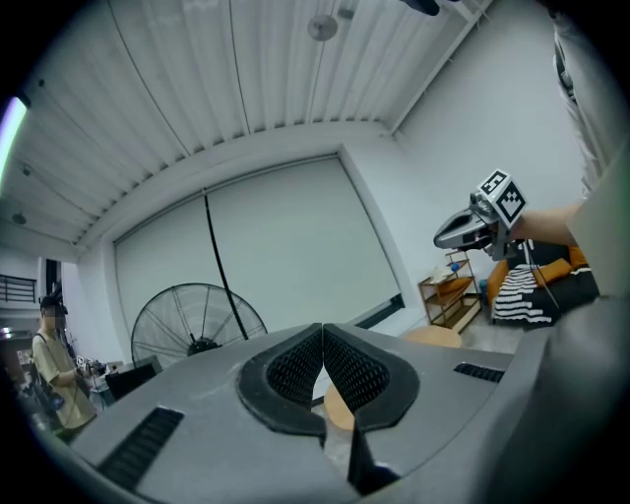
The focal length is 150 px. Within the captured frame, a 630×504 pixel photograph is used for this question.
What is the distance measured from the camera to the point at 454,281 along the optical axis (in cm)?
129.8

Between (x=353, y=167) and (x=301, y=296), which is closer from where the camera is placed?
(x=301, y=296)

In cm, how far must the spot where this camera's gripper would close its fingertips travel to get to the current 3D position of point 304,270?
138.9

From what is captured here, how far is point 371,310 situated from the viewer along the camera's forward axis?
1703 millimetres

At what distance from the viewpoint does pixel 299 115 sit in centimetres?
136.6

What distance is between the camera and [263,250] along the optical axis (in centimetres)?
144.3

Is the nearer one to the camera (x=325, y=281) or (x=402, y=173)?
(x=325, y=281)

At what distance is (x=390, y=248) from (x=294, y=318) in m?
1.273

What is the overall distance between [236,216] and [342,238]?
1169 mm

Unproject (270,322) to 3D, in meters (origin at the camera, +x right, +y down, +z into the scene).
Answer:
(-0.478, 0.695, 1.328)

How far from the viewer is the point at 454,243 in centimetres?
23.1

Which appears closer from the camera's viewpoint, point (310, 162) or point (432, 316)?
point (432, 316)

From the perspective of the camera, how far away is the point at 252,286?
136.0cm

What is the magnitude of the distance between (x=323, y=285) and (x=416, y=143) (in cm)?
235.8

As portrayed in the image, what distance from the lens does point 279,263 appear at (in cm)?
144.9

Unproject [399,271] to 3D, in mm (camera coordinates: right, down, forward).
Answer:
(912, 232, 1582)

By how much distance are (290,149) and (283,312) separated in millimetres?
1759

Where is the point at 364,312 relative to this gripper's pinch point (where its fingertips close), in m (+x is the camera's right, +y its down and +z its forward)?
(0.482, 0.615, 1.402)

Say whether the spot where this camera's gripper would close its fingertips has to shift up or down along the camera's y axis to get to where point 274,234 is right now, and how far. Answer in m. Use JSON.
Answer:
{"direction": "up", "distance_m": 0.221}

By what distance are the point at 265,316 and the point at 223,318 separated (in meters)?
0.678

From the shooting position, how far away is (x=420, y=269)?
1.506 metres

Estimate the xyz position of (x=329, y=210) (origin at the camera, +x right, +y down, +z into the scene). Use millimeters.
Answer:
(111, -465, 1655)

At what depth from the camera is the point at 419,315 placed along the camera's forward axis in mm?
1429

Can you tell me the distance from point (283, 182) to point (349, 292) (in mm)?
1450

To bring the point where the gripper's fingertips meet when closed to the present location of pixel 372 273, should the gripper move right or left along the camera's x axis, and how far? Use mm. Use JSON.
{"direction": "right", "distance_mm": 588}
